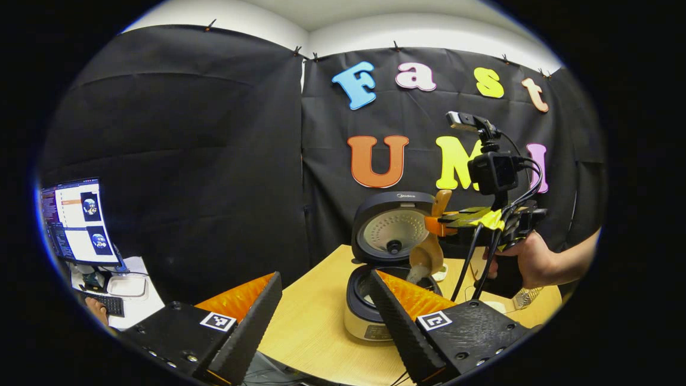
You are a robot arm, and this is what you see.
1. From where the camera stands, is the point at (424,150) or the point at (232,205) closer?
the point at (232,205)
2. I'd like to know which is nearer the camera: the pale wooden table at pixel (313,327) or the point at (413,111).
the pale wooden table at pixel (313,327)
3. Of the two, the point at (272,59) and the point at (212,317), which is closest to the camera?
the point at (212,317)
4. How far is the point at (325,237) from where the picture was taken?
approx. 981 millimeters
5. What is the distance between the camera and the point at (235,62)?
approx. 561 millimeters
